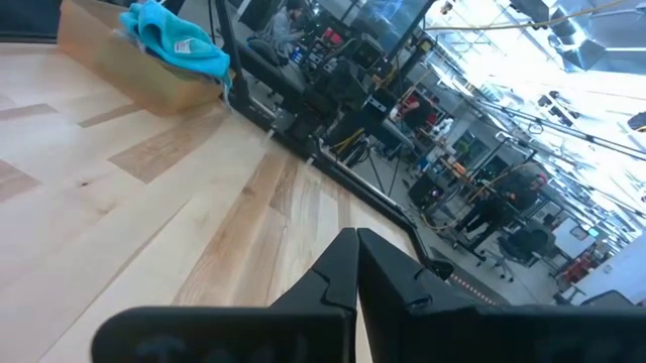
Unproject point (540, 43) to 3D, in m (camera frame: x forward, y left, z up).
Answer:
(4.068, -2.714, 1.751)

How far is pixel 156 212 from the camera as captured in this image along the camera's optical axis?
0.32 meters

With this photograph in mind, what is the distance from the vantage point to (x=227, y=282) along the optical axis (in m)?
0.31

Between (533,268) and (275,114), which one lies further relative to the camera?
(533,268)

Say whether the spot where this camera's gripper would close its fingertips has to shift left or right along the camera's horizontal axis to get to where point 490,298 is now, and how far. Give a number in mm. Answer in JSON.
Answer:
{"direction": "right", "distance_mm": 1996}

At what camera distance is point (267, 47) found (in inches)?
43.48

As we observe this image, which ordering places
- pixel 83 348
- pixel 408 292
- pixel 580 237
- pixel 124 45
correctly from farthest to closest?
pixel 580 237 > pixel 124 45 > pixel 83 348 > pixel 408 292

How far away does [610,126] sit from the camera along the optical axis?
13.430ft

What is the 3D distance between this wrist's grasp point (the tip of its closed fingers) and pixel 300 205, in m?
0.45

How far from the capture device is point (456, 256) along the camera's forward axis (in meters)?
4.50

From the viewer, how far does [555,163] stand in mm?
4420

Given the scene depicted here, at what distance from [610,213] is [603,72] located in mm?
1829

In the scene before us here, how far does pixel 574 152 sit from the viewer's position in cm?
429.1

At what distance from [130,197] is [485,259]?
554.2 centimetres

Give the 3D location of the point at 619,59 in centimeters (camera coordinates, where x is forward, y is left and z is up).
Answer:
(371.5, -337.6, 141.2)

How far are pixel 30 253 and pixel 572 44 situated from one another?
510.3 cm

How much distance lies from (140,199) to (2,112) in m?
0.14

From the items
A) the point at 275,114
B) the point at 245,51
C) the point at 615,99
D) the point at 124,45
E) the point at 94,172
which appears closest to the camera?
the point at 94,172

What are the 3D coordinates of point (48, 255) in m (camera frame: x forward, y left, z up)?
(0.224, 0.191, -0.050)

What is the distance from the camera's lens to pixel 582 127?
13.787 feet

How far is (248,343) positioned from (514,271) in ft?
18.82

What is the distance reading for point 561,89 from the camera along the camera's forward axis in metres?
4.16

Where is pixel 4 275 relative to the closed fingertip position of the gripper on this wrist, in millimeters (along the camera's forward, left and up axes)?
(89, 206, -38)

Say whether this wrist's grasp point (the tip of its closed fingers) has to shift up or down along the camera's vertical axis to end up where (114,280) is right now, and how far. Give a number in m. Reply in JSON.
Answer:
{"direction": "down", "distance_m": 0.054}

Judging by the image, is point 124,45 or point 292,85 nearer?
point 124,45

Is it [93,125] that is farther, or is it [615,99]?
[615,99]

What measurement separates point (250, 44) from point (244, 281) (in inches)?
37.78
